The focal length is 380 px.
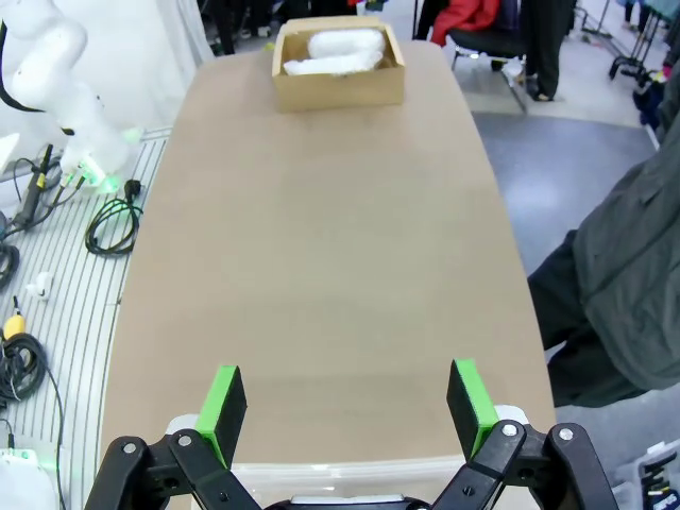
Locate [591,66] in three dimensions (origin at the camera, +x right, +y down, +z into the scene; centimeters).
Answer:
(202.8, -159.0, 237.8)

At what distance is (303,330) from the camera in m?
0.491

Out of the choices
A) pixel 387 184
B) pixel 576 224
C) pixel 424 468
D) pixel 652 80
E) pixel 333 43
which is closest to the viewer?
pixel 424 468

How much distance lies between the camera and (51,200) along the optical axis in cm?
82.6

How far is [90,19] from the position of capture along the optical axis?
1277 millimetres

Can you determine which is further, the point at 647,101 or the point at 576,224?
the point at 647,101

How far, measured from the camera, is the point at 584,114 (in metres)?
2.057

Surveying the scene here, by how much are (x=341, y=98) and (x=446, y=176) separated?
255mm

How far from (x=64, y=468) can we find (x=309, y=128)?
79.0cm

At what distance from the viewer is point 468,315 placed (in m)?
0.488

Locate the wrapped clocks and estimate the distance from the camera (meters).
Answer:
[335,50], 0.710 meters

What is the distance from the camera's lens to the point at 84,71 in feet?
4.930

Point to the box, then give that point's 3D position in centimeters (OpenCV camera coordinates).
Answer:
(337, 86), at (-0.6, -32.5, 66.7)

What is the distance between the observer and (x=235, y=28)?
2.468m

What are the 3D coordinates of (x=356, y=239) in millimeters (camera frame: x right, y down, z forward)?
(23, -34, 557)

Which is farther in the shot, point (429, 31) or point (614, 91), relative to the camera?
point (614, 91)

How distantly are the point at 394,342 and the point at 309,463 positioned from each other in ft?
0.595

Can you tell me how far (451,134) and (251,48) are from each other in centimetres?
239.2

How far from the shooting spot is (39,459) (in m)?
0.499
